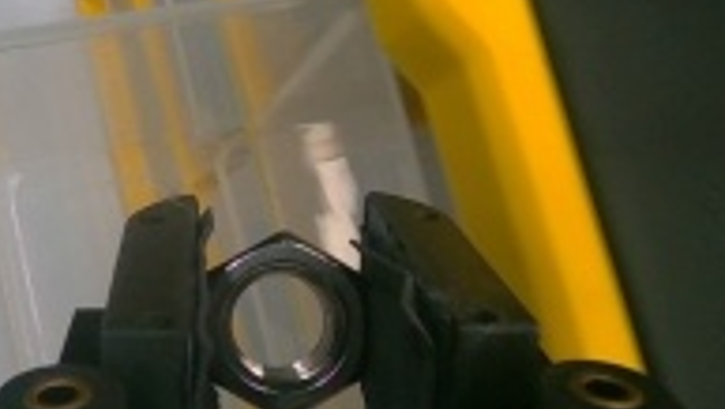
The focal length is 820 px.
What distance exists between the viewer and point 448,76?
0.12 m

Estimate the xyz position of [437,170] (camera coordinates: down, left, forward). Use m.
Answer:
(-0.005, -0.011, 0.137)

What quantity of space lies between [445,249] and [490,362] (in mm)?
21

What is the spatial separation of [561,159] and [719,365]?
0.04m

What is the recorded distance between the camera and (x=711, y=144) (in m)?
0.13

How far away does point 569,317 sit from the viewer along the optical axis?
0.12 m

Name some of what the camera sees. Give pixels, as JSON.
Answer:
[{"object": "hex nut", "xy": [283, 324]}]

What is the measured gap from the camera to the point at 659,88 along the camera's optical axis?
12.6 centimetres

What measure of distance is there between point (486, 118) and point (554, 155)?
0.41 inches

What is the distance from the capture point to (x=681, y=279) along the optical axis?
12.1 centimetres

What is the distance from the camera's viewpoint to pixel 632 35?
126mm

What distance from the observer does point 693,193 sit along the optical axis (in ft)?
0.41

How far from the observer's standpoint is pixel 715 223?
12.5 centimetres

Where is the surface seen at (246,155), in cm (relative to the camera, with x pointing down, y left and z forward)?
(-1.3, 3.1, 21.4)
